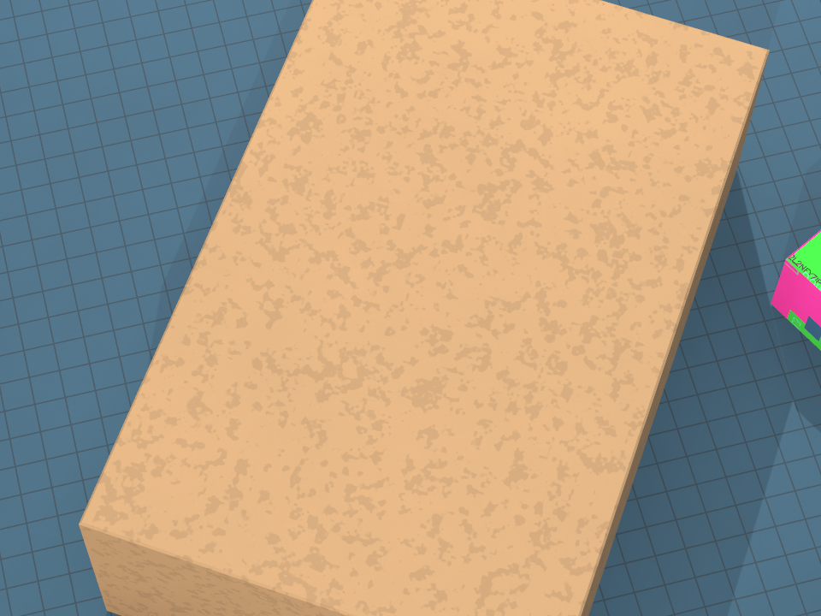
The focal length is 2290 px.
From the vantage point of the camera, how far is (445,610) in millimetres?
710

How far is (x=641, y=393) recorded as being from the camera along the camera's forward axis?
74.3 centimetres

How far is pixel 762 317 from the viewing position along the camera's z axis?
33.47 inches

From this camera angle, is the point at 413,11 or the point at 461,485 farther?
the point at 413,11

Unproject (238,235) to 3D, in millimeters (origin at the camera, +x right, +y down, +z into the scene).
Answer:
(-58, -24, 768)

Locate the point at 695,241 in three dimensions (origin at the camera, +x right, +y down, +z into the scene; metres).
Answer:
(0.096, -0.022, 0.769)

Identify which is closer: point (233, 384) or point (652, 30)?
point (233, 384)

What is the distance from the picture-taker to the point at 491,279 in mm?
762

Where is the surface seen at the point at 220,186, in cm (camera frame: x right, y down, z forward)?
(-7.3, -4.6, 87.3)

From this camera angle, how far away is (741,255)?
2.827 ft

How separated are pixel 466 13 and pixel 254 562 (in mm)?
217

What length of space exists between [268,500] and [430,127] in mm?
148

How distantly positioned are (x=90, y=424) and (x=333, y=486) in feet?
0.45

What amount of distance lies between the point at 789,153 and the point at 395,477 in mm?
243

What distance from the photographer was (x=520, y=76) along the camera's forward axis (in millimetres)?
797

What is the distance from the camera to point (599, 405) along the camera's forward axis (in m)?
0.74

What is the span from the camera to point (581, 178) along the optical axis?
30.68 inches

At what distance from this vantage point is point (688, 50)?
2.634 feet

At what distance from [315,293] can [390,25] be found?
0.357ft

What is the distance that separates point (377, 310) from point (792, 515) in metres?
0.17
